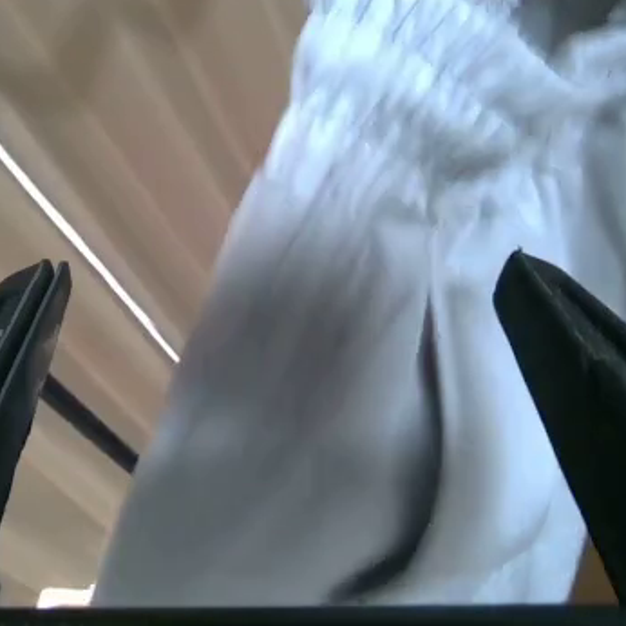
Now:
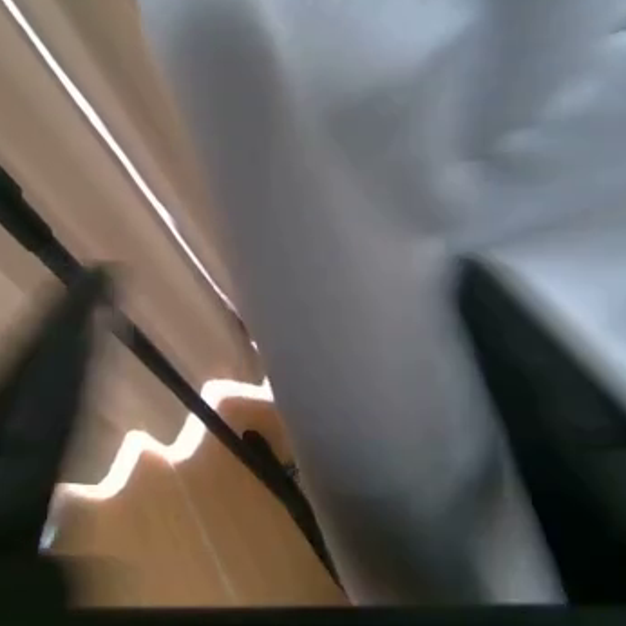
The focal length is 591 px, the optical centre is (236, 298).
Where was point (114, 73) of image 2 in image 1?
[87, 193]
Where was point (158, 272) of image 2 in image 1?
[135, 368]
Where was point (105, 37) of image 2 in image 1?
[77, 163]
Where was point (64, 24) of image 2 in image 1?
[39, 155]
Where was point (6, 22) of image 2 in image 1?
out of view
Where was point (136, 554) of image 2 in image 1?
out of view
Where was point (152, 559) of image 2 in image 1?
out of view
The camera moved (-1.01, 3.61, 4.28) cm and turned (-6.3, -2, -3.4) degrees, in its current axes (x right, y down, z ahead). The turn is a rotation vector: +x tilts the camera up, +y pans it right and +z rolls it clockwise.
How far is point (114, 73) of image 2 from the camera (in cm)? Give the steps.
Match in image 1: (87, 193)
Lens distortion: small
With the camera's turn undone = (87, 193) rotated by (6.3, 2, 3.4) degrees = (114, 117)
Disparity in y = 117 - 73 = 44 px
Pixels from centre = 117 - 298 = -181 px
Depth = (focal length * move down - pixels from centre * move ahead) / disparity = (591 * 3.61 - (-181) * 4.28) / 44 = (2133.51 - (-774.68)) / 44 = 2908.19 / 44 = 66.1 cm
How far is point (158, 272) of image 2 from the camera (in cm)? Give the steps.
Match in image 1: (135, 368)
Lens distortion: small
With the camera's turn undone = (135, 368) rotated by (6.3, 2, 3.4) degrees = (155, 297)
Disparity in y = 297 - 272 = 25 px
Pixels from centre = 297 - 298 = -1 px
Depth = (focal length * move down - pixels from centre * move ahead) / disparity = (591 * 3.61 - (-1) * 4.28) / 25 = (2133.51 - (-4.28)) / 25 = 2137.79 / 25 = 85.5 cm
